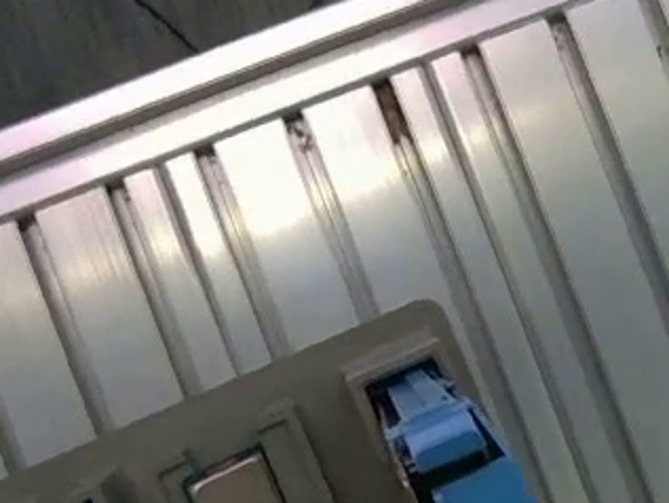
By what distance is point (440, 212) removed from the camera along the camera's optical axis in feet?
1.17

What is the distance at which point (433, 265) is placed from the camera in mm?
354

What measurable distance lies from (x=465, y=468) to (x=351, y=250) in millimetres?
174

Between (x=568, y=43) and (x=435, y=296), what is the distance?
12.5cm

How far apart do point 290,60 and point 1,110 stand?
3.166 feet

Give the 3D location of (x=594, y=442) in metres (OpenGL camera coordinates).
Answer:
(0.110, -0.081, -0.350)

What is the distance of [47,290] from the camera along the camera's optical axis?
1.168ft

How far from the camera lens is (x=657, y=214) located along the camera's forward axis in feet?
1.16

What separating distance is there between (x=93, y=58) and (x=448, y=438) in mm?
1126

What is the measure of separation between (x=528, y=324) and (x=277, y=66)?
0.15 metres

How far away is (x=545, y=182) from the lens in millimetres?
356

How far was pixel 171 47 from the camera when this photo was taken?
120.4cm

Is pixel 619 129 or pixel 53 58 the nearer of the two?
pixel 619 129

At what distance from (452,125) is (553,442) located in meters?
0.14

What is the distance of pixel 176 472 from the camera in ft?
1.09

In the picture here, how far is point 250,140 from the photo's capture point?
35.6 centimetres

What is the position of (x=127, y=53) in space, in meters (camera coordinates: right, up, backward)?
(-0.295, 0.281, -1.204)

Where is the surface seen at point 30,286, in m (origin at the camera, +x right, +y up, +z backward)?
(-0.127, -0.015, -0.353)

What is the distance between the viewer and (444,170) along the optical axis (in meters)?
0.36

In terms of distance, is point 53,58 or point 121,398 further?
point 53,58
